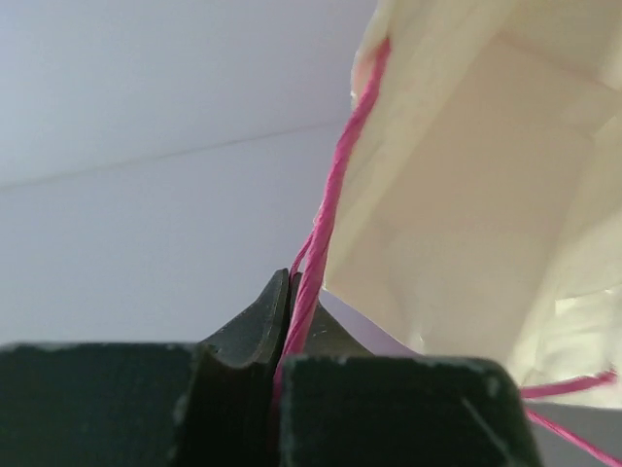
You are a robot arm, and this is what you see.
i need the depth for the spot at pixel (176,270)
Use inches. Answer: Approx. 12.4 in.
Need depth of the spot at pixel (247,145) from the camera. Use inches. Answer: Approx. 16.6 in.
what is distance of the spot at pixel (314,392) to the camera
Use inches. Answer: Approx. 1.2 in.
